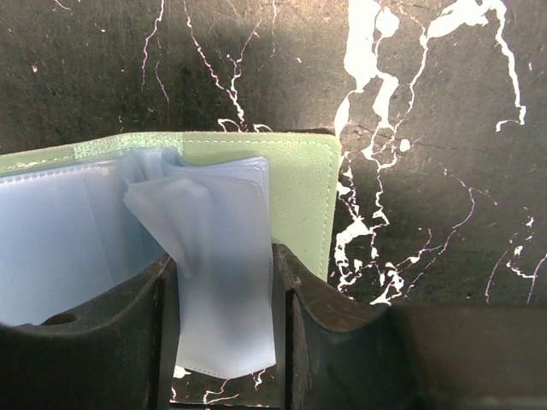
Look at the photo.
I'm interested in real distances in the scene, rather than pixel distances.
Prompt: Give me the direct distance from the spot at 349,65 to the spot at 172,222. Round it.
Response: About 9 cm, straight-line.

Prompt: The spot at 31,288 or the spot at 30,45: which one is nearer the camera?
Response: The spot at 30,45 is closer to the camera.

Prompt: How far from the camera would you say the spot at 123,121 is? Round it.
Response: 13 cm.

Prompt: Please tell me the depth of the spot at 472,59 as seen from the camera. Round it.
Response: Depth: 13 cm.

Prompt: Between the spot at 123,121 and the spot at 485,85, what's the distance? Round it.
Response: Best guess: 13 cm.

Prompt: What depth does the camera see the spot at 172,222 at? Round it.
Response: 15 cm, roughly.

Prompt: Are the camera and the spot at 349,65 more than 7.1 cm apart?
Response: yes

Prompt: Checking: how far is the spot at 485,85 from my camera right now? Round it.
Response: Roughly 14 cm from the viewpoint.

